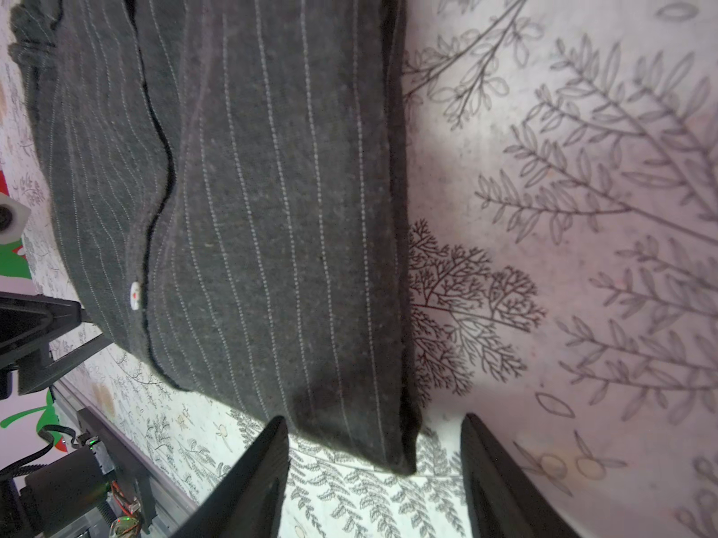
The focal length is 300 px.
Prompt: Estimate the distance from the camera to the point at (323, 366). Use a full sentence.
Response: The point at (323, 366) sits 3.6 in from the camera.

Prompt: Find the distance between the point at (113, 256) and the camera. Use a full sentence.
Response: In this image, the depth of the point at (113, 256) is roughly 7.5 in.

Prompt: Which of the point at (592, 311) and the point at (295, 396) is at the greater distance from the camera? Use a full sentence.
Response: Between the point at (592, 311) and the point at (295, 396), the greater distance from the camera belongs to the point at (295, 396).

